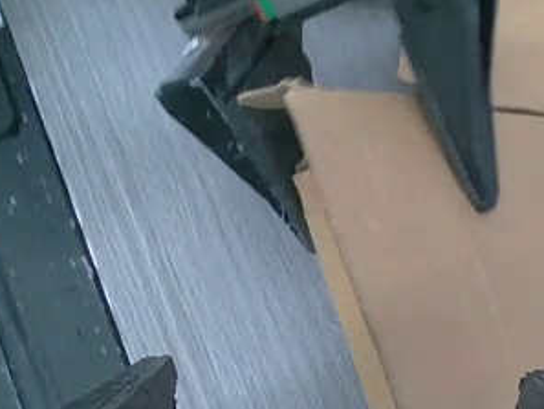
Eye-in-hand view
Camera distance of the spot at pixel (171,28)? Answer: 457 millimeters
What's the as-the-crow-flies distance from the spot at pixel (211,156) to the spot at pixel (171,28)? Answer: 85 millimeters
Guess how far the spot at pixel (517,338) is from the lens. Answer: 217 millimeters
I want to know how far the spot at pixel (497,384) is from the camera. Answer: 203 millimeters
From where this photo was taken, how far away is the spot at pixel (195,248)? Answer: 418 millimeters
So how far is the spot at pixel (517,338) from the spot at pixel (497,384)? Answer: 20 millimeters
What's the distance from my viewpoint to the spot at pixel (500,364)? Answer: 207 millimeters
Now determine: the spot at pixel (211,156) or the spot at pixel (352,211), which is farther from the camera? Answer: the spot at pixel (211,156)
